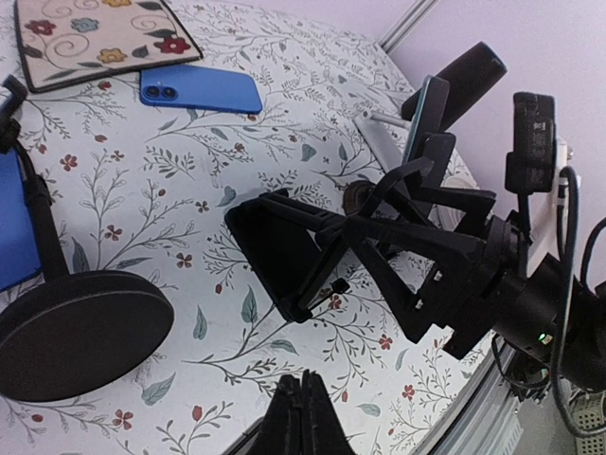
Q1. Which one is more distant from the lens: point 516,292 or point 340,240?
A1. point 340,240

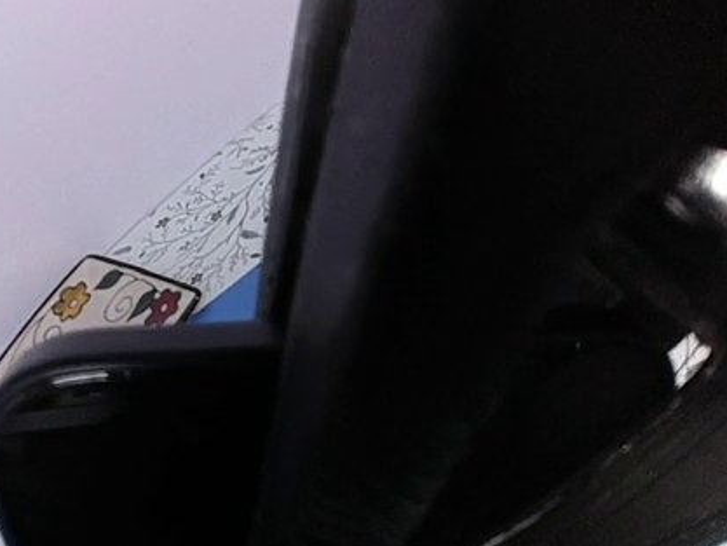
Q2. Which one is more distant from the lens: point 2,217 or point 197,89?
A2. point 197,89

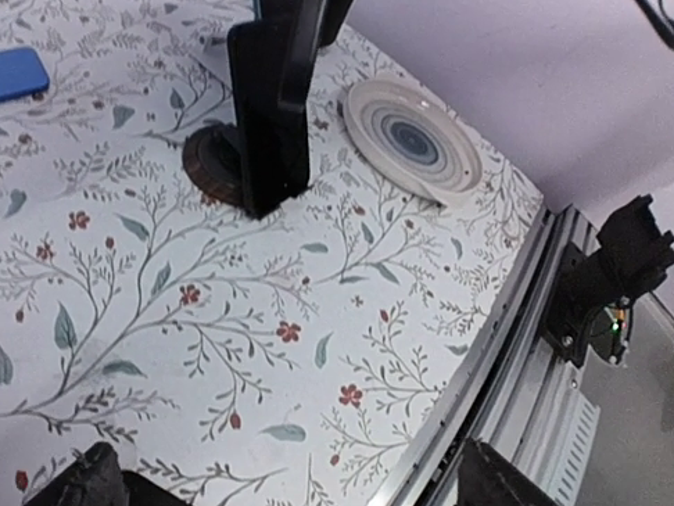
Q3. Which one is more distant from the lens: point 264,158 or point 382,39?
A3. point 382,39

